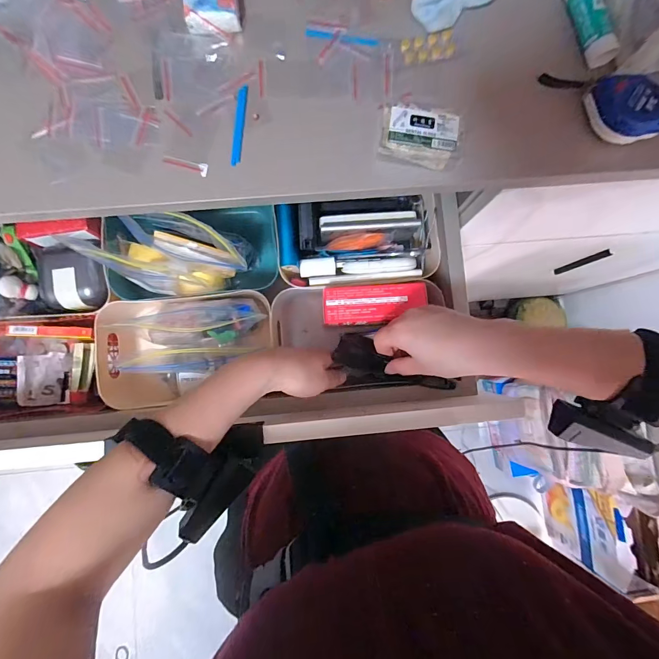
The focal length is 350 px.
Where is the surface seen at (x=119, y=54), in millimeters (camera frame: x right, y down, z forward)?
(-200, -262, 332)

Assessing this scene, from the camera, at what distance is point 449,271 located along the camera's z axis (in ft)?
1.377

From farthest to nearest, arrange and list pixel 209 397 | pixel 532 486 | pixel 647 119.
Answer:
1. pixel 532 486
2. pixel 647 119
3. pixel 209 397

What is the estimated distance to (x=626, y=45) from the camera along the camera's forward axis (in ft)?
1.075

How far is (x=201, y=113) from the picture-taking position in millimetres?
331

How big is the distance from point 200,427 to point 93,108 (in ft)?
1.025

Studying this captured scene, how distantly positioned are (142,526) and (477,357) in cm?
28.9

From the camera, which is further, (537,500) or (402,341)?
(537,500)

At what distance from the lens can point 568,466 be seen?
2.895 ft

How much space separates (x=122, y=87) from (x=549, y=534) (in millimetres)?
1660

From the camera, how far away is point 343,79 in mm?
337

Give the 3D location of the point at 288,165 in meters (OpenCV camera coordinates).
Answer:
(-0.041, -0.162, 0.344)

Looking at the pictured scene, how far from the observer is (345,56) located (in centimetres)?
33.6

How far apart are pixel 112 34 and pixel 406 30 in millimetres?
283

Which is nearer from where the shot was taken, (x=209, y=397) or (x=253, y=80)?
(x=209, y=397)

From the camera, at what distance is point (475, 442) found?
1.302 m

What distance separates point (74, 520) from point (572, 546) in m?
1.510

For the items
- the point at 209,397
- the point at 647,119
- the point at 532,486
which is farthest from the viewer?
the point at 532,486

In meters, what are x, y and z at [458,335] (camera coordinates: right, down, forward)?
(0.117, 0.005, 0.317)

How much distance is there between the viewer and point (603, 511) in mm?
1034

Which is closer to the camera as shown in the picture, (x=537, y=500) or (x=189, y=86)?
(x=189, y=86)

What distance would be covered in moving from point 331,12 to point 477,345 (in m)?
0.352

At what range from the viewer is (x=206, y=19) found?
0.320 meters
